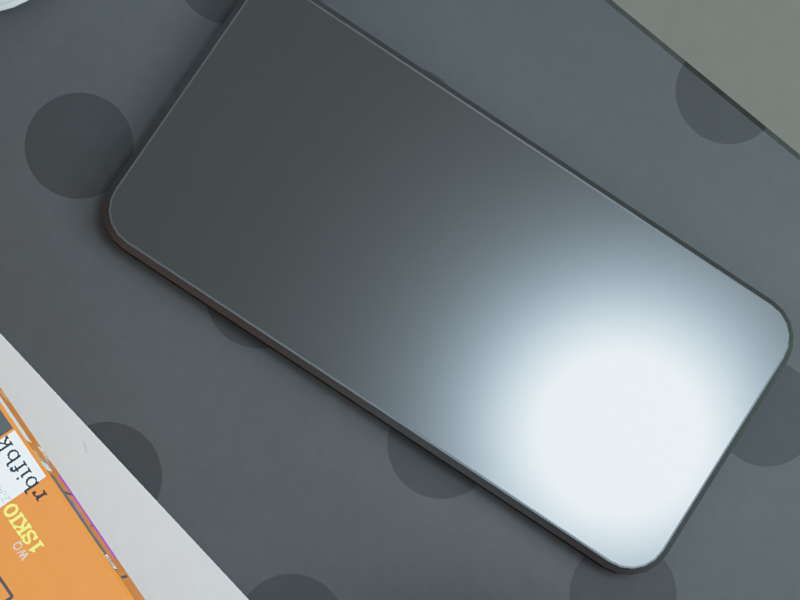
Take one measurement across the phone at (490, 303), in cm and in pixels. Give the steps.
Physical span: about 16.0 cm
Edge pixels: (174, 95), (725, 459)
Span in pixels = sqrt((725 - 174)^2 + (459 - 95)^2) = 660 px
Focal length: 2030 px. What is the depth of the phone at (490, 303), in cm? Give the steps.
Distance = focal length * physical span / span in pixels = 2030 * 16.0 / 660 = 49.2 cm
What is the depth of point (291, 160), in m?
0.491
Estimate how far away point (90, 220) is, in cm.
49.4
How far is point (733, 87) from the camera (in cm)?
135.0
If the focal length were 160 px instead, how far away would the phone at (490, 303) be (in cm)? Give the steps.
Distance = focal length * physical span / span in pixels = 160 * 16.0 / 660 = 3.9 cm
